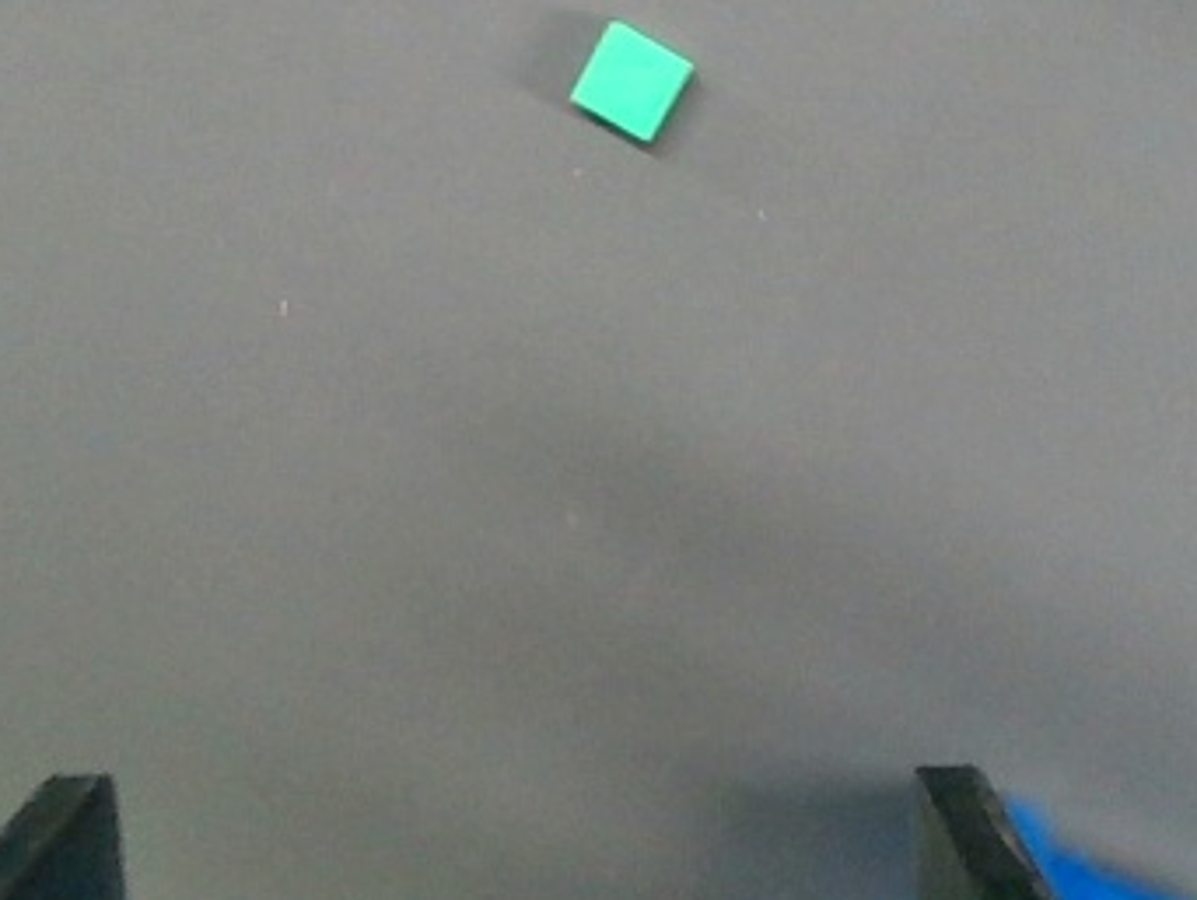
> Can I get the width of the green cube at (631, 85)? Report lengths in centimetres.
3.9 centimetres
